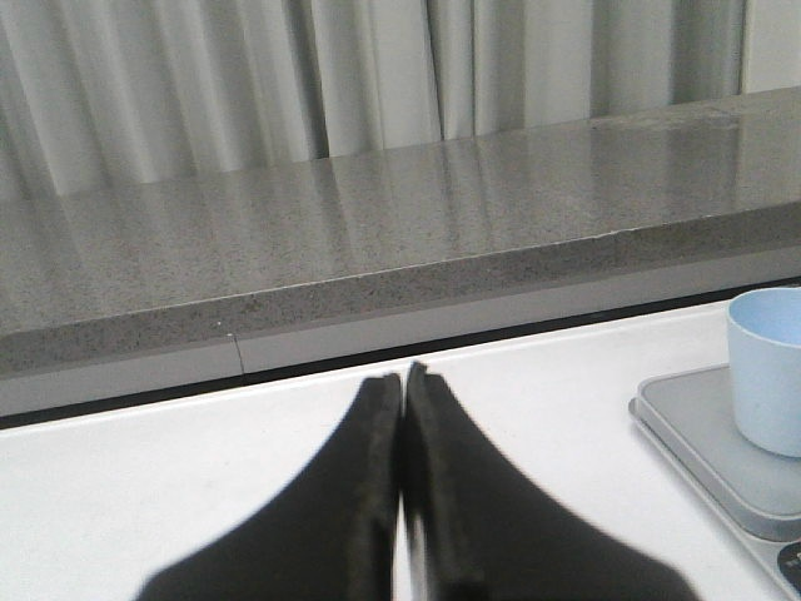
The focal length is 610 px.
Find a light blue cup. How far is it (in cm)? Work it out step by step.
Location: (764, 316)
Edges: (764, 289), (764, 447)
Apparent size = 447 - 289 = 158 px
Actual size ≈ 9.5 cm
Distance from the camera = focal length × actual size / apparent size = 610 × 9.5 / 158 = 36.7 cm
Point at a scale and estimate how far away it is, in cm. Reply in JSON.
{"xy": [749, 485], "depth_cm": 34.6}
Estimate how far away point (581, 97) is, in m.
1.178
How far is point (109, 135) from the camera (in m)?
1.106
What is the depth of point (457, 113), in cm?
114.6
